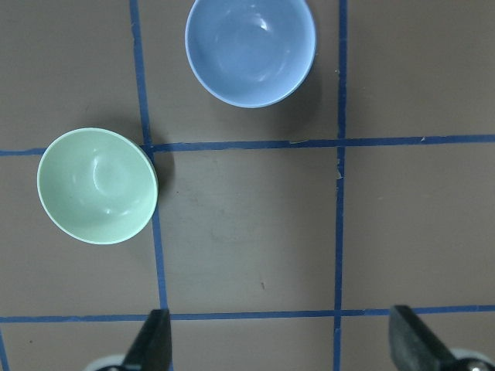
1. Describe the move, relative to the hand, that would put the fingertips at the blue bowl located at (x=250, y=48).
1 cm to the left; 19 cm up; 27 cm forward
